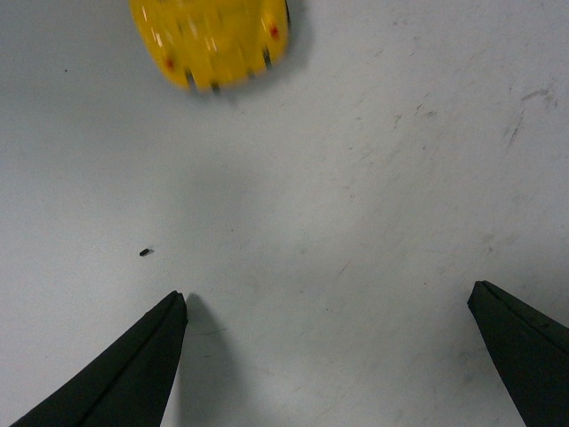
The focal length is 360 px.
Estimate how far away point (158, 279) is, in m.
0.105
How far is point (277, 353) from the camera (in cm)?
10.0
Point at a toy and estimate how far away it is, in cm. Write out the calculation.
Position in the image: (208, 44)
Endpoints: (146, 45), (286, 45)
Apparent size = 286 − 146 = 140 px
True size ≈ 4.2 cm
Depth = focal length × true size / apparent size = 360 × 4.2 / 140 = 10.8 cm
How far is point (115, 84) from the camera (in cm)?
11.5
